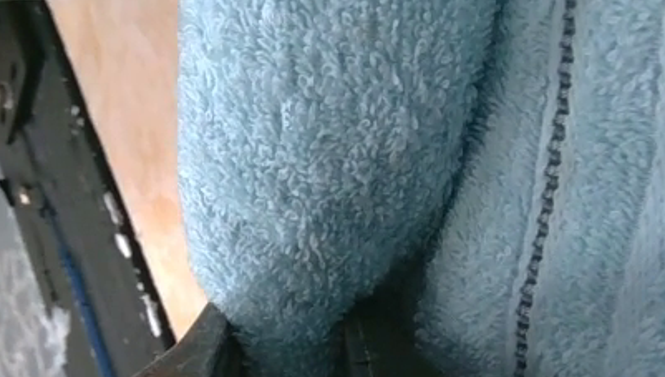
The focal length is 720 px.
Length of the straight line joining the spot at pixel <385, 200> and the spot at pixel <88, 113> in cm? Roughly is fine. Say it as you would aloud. Twenty-two centimetres
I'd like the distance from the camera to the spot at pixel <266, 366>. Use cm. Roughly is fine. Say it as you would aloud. Twelve centimetres
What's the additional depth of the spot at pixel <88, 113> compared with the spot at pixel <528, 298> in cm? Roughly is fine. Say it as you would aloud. Nineteen centimetres
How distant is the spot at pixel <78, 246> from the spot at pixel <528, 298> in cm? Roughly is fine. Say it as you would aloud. Twenty-six centimetres
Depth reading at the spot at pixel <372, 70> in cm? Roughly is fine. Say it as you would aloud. Ten centimetres
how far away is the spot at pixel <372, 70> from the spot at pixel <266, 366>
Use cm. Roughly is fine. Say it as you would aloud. Five centimetres
